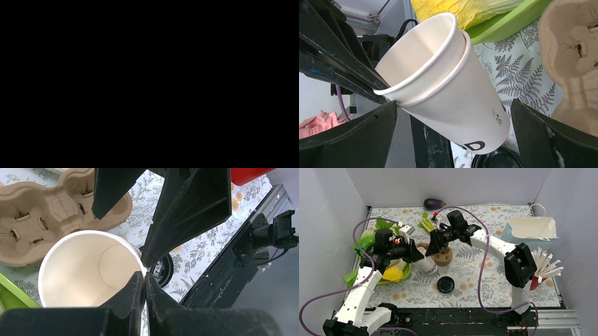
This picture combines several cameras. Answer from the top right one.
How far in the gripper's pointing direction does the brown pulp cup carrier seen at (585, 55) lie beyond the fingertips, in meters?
approx. 0.085 m
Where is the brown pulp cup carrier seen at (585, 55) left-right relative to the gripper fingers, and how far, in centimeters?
right: 14.7 cm
